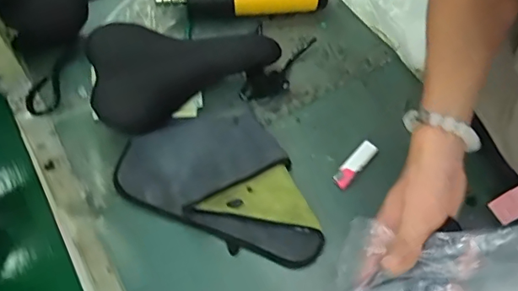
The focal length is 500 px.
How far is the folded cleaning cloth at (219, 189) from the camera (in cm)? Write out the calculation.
Endpoints: (126, 143), (324, 245)
Real size: about 29.2 cm
Size in pixels = sqrt((324 - 126)^2 + (245 - 143)^2) = 223 px
Distance = focal length * real size / size in pixels = 500 * 29.2 / 223 = 65.5 cm
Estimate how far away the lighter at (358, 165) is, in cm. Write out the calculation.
Endpoints: (373, 144), (337, 185)
Real size: about 7.5 cm
Size in pixels = sqrt((373 - 337)^2 + (185 - 144)^2) = 55 px
Distance = focal length * real size / size in pixels = 500 * 7.5 / 55 = 68.2 cm
